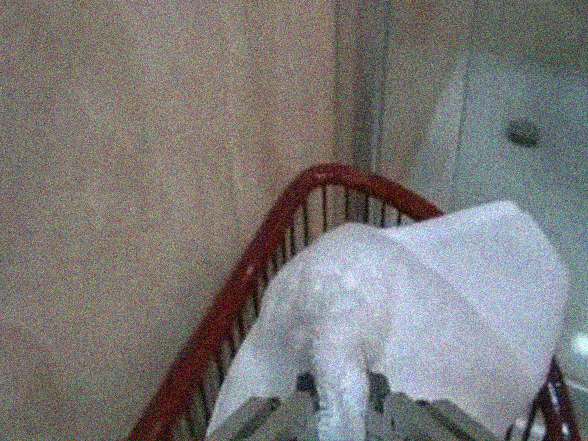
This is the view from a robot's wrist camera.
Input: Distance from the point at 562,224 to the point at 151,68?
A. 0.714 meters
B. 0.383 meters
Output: B
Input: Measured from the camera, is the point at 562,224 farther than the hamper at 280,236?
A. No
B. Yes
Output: B
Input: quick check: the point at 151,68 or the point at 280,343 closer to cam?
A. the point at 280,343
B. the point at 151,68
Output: A
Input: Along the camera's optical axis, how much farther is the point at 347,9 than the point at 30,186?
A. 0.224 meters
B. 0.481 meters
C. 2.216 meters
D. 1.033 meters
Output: A
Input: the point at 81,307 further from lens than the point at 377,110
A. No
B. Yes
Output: A
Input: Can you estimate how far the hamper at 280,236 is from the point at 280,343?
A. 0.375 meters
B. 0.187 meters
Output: B
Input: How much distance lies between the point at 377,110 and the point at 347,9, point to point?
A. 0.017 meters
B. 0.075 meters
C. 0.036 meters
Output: B
